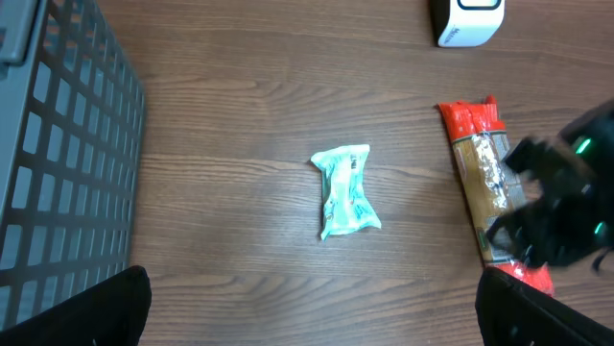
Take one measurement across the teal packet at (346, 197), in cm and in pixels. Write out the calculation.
True size: about 11.8 cm
Edges: (339, 147), (351, 231)
Size in the image = sqrt((351 - 339)^2 + (231 - 147)^2) = 85 px
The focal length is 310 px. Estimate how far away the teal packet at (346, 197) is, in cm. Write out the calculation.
Depth = focal length * true size / size in the image = 310 * 11.8 / 85 = 43.0 cm
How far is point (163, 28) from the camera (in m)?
0.477
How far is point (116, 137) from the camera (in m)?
0.336
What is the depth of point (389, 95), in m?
0.494
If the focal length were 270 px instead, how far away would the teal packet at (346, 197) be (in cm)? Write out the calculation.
Depth = focal length * true size / size in the image = 270 * 11.8 / 85 = 37.5 cm
